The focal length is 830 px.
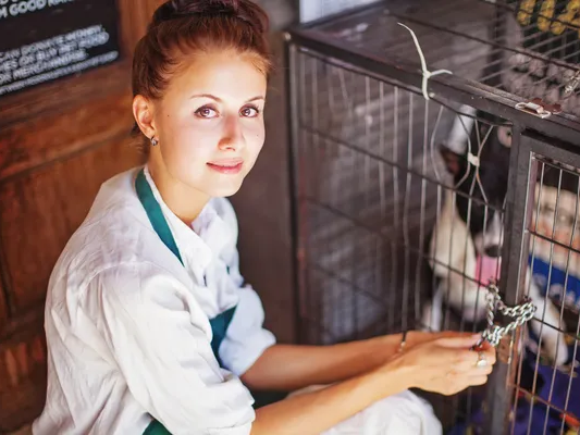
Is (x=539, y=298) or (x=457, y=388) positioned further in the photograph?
(x=539, y=298)

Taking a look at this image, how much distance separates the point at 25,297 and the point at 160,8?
2.16 feet

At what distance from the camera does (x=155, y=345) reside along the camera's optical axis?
1.26 m

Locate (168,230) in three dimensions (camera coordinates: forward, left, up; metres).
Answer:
(1.40, 0.21, -0.02)

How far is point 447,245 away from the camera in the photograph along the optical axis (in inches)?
73.7

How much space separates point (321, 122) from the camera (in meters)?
1.98

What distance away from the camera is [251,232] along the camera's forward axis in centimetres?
204

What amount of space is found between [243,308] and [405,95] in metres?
0.73

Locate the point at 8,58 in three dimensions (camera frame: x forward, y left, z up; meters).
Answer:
(1.45, 0.49, 0.28)

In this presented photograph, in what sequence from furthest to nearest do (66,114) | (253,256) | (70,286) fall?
(253,256)
(66,114)
(70,286)

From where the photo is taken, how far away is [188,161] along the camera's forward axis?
1.32 meters

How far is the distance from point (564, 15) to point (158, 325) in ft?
3.33

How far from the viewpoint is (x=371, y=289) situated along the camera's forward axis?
7.24 feet

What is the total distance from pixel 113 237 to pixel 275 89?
652 millimetres

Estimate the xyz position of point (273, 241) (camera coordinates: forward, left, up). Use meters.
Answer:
(2.06, 0.04, -0.06)

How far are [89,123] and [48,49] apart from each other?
0.18m

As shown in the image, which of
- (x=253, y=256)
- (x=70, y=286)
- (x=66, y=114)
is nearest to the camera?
(x=70, y=286)

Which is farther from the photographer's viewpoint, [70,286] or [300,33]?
[300,33]

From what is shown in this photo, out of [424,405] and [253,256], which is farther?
[253,256]

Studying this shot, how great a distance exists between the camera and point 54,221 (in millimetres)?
1636

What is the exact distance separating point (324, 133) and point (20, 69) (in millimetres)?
660

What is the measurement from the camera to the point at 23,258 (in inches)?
62.9

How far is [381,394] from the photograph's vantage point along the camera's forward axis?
1483mm
